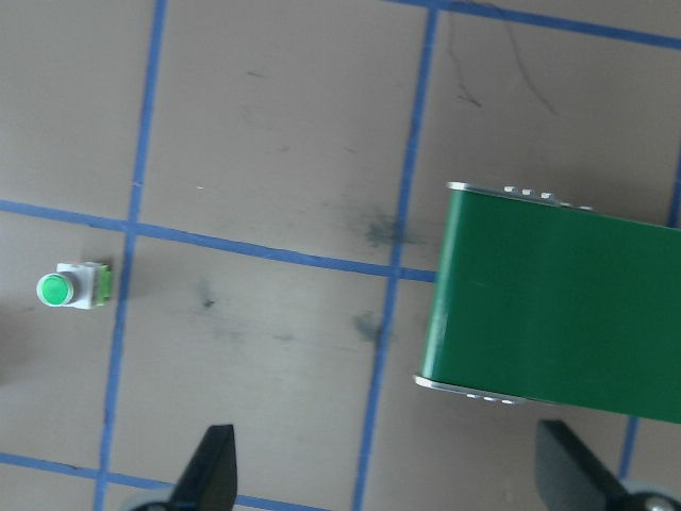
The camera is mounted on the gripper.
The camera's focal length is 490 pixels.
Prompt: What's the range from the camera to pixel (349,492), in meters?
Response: 0.464 m.

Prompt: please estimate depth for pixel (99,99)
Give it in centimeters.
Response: 44.4 cm.

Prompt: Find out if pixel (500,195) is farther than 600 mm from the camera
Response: No.

